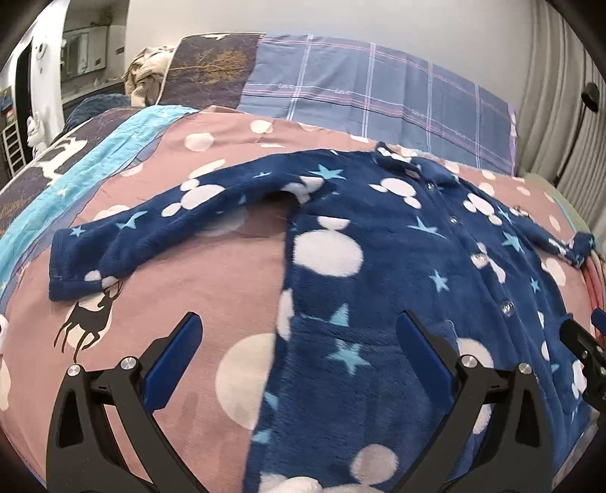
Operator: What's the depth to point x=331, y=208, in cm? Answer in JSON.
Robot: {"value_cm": 24.6}
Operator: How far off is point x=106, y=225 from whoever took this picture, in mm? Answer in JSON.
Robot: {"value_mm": 217}
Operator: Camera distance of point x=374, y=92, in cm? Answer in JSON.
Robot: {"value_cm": 82.0}
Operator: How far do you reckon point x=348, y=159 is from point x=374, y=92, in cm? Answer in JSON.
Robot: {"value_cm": 72.6}
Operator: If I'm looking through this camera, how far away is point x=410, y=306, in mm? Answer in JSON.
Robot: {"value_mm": 165}
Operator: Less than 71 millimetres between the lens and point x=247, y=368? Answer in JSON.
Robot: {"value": false}
